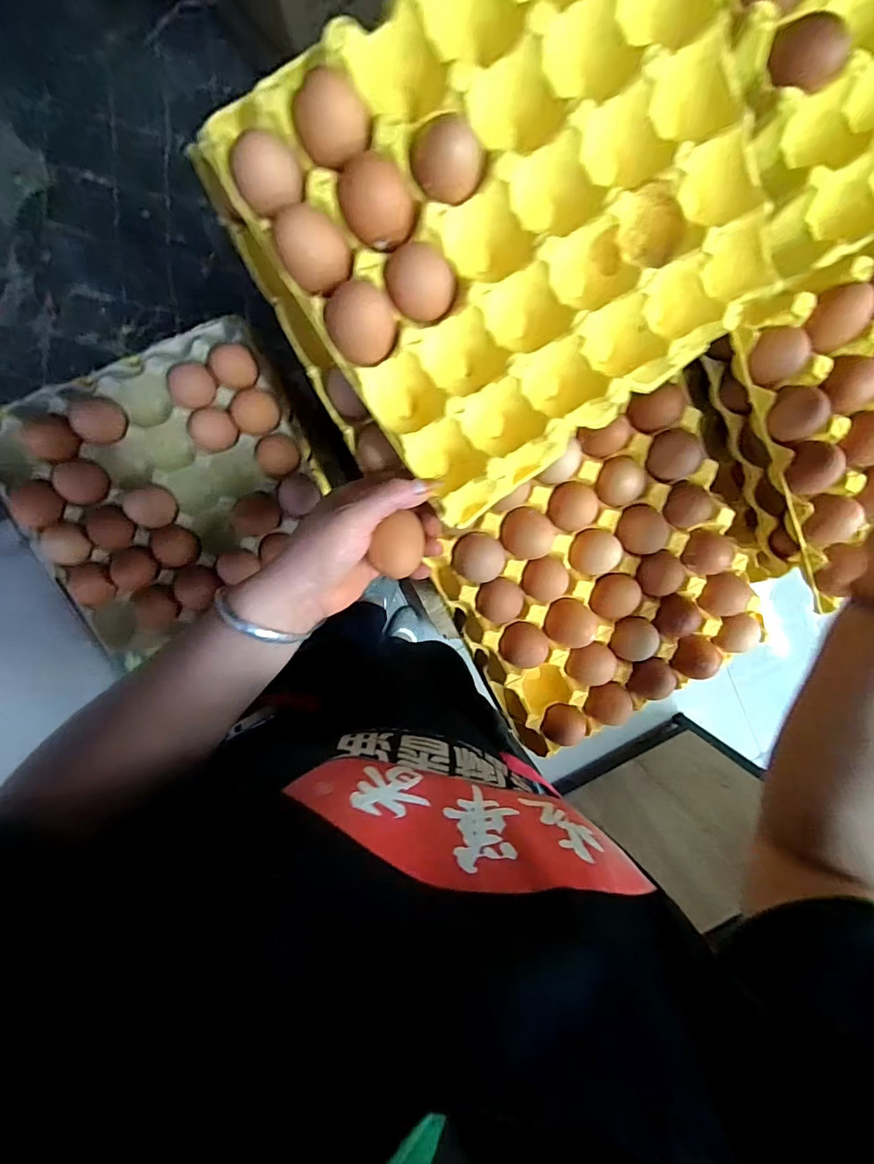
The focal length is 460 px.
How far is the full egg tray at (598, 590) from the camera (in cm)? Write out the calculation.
Opposite edges: (469, 647), (730, 506)
Physical size ≈ 29.0 cm
Apparent size = √((730 - 469)² + (647 - 506)²) = 297 px
Depth = focal length × physical size / apparent size = 460 × 29.0 / 297 = 44.9 cm
